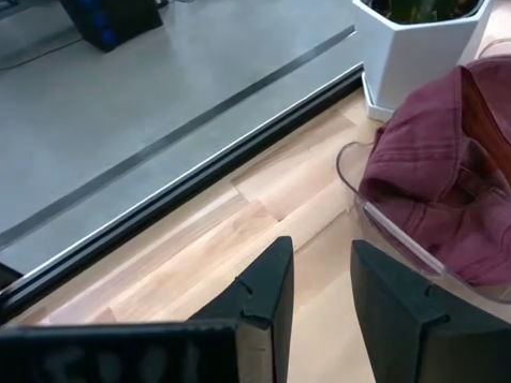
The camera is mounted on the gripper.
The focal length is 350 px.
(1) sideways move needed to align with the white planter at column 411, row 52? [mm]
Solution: right 106
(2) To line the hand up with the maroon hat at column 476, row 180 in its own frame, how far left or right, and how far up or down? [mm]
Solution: right 150, down 39
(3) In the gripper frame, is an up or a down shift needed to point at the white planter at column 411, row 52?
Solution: up
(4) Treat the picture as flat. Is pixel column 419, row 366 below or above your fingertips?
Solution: below
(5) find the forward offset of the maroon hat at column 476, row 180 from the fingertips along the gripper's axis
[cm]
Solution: 19.5
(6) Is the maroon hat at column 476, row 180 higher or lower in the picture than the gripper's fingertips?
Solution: higher
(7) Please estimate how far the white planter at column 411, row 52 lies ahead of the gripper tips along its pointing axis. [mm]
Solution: 277
